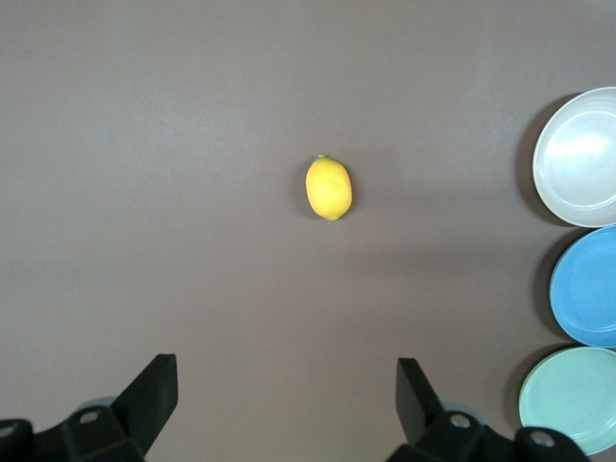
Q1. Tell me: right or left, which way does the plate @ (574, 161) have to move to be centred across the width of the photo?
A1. left

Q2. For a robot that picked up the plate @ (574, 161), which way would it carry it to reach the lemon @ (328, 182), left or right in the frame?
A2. left

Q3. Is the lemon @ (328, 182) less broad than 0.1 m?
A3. yes

